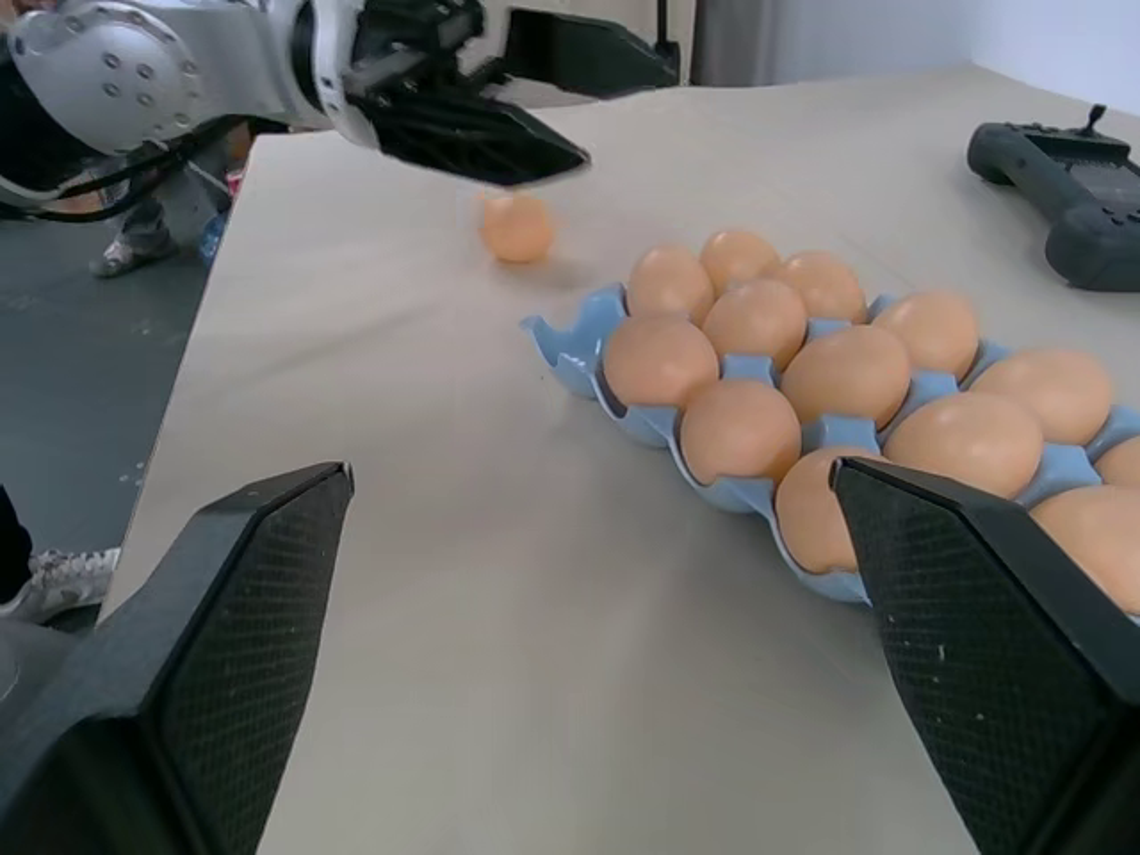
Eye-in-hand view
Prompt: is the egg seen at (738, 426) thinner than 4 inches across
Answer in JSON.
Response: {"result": true}

